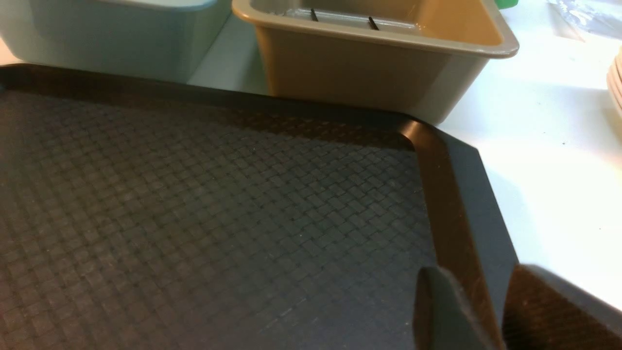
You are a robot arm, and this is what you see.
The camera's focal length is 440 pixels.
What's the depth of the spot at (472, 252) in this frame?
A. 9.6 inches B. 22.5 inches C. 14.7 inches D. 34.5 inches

A.

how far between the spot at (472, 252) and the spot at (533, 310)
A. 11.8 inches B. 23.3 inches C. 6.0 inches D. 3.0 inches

C.

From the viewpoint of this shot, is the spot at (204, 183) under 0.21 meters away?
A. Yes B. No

B.

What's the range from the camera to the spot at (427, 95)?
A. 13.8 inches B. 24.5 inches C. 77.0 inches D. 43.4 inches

A.

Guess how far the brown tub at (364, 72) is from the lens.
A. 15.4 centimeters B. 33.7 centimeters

B.

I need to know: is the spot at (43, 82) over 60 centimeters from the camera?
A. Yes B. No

B.

